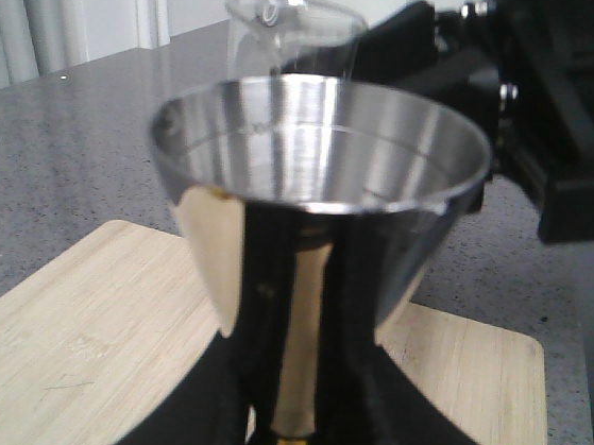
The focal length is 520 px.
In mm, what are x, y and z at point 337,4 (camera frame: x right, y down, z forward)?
(69, -374, 890)

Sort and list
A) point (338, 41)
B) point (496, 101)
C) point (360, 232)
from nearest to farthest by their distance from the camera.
point (360, 232)
point (496, 101)
point (338, 41)

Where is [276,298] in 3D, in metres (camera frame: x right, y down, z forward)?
(-0.003, 0.010, 0.068)

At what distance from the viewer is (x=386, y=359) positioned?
0.08 meters

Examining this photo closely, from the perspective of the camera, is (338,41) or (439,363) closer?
(338,41)

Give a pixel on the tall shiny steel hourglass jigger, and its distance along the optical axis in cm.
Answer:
(316,233), 6.1 cm

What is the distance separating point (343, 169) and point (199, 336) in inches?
7.15

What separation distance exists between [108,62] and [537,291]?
0.64m

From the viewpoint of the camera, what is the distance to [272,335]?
0.07 metres

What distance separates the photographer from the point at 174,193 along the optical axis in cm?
7.3

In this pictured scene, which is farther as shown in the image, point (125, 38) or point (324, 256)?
point (125, 38)

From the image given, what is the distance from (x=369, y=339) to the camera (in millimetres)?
76

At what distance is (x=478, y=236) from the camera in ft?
1.35

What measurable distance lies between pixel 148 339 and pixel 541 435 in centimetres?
18.8

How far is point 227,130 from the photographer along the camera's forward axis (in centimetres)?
10.4

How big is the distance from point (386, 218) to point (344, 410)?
31 millimetres

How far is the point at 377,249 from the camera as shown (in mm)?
64

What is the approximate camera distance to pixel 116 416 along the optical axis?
22.7 centimetres
